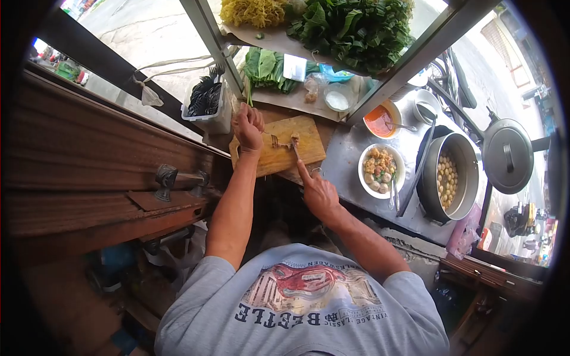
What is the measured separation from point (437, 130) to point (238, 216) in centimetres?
71.1

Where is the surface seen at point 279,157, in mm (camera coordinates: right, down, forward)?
(-13, -48, 543)

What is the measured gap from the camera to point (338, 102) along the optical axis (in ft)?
1.70

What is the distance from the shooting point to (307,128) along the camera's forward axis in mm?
550

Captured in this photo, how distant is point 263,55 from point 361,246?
23.26 inches

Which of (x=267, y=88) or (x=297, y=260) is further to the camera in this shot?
(x=267, y=88)

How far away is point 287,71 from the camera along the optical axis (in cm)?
49.5

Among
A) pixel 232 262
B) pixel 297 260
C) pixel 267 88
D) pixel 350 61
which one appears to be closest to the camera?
pixel 350 61

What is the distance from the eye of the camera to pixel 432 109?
46.7 cm

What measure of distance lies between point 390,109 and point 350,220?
403mm

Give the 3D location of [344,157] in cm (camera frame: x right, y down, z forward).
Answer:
(19.5, -5.2, 56.3)

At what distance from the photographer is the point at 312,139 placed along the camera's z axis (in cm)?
54.9

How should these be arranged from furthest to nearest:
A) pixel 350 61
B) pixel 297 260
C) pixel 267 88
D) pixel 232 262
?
pixel 267 88 > pixel 297 260 > pixel 232 262 > pixel 350 61

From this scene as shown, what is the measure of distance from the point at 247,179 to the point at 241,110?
149mm

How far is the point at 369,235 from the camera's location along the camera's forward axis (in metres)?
0.36

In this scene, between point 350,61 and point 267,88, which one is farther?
point 267,88

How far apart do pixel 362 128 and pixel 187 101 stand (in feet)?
1.80

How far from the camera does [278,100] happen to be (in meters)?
0.54

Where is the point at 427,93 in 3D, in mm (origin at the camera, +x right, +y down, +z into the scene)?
(599, -332, 530)

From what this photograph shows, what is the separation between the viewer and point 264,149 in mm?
542

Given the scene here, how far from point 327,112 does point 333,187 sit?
0.24 metres

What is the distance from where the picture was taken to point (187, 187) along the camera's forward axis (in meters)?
0.39
